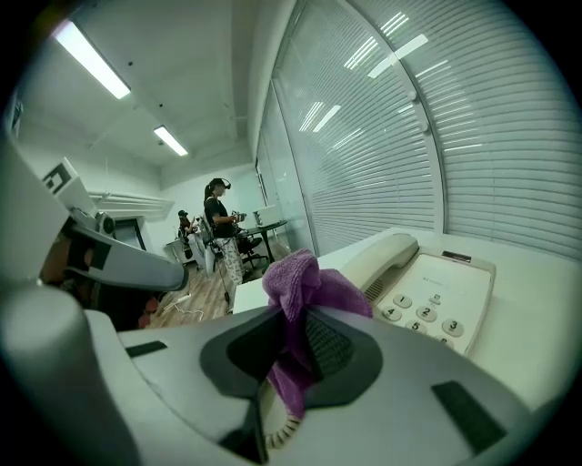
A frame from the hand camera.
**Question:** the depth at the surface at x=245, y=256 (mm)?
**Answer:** 2998mm.

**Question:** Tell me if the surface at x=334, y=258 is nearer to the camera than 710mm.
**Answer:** Yes.

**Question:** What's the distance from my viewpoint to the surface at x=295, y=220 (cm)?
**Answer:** 180.9cm.

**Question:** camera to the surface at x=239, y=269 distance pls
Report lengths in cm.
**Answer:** 184.1cm.

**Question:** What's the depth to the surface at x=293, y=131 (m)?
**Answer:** 1.059m.

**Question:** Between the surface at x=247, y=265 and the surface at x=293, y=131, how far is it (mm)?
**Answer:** 2473mm.

